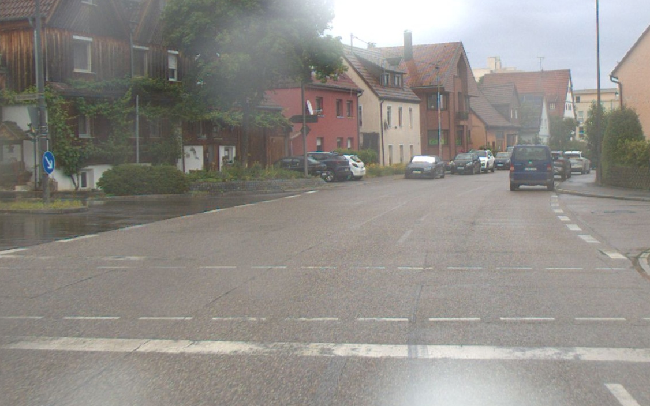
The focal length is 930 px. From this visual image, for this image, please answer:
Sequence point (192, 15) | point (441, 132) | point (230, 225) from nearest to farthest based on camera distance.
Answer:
point (230, 225) → point (192, 15) → point (441, 132)

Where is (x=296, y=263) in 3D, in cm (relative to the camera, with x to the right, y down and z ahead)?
(-40, 84, 1374)

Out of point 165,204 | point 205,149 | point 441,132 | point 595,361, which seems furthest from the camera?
point 441,132

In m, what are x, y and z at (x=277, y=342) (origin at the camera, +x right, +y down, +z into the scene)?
(-0.39, 1.12, 8.05)

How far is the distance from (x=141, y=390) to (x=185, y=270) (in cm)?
680

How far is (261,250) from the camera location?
51.3ft

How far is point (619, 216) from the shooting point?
23.8m

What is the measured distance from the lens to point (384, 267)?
1324cm

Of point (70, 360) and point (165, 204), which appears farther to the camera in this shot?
point (165, 204)

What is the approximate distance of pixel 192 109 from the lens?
3907 cm

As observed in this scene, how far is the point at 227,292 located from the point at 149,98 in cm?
3133

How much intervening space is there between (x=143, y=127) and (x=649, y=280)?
106 feet

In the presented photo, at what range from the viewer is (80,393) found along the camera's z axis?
252 inches

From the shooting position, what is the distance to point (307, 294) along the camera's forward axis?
35.2 feet

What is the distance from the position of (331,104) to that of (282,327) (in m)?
51.0

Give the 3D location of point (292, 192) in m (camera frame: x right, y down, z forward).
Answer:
(-1.28, -0.41, 38.04)

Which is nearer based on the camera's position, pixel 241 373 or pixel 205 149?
pixel 241 373

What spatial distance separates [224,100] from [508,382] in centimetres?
3263

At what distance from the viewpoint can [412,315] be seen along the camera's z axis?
9350 millimetres

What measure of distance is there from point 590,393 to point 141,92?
3664cm

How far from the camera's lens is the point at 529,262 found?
1371 centimetres

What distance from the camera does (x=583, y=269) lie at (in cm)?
1284

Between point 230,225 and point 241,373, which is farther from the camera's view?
point 230,225
